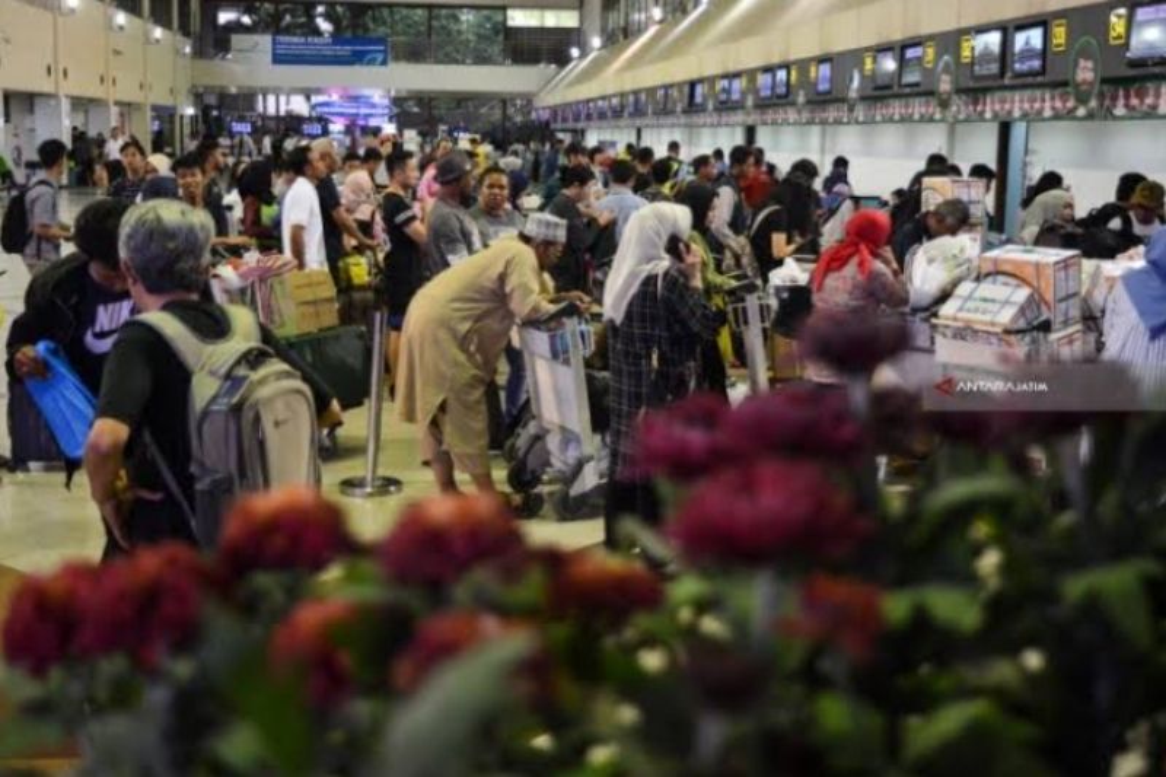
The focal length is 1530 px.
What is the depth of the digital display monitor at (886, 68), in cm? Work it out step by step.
Opposite edges: (887, 48), (884, 89)
Physical span: about 34.5 cm
Span in the image = sqrt((887 - 884)^2 + (89 - 48)^2) = 41 px
Depth = focal length * physical span / span in the image = 1530 * 34.5 / 41 = 1287.4 cm
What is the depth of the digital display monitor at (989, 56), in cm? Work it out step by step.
Opposite edges: (988, 29), (988, 77)
Physical span: about 32.8 cm
Span in the image = 77 - 29 = 48 px
Depth = focal length * physical span / span in the image = 1530 * 32.8 / 48 = 1045.5 cm
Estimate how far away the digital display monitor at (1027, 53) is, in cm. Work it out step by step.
Opposite edges: (1028, 24), (1026, 76)
Physical span: about 33.5 cm
Span in the image = sqrt((1028 - 1026)^2 + (76 - 24)^2) = 52 px
Depth = focal length * physical span / span in the image = 1530 * 33.5 / 52 = 985.7 cm
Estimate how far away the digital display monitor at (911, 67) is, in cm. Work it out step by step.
Opposite edges: (911, 44), (910, 87)
Physical span: about 34.2 cm
Span in the image = sqrt((911 - 910)^2 + (87 - 44)^2) = 43 px
Depth = focal length * physical span / span in the image = 1530 * 34.2 / 43 = 1216.9 cm
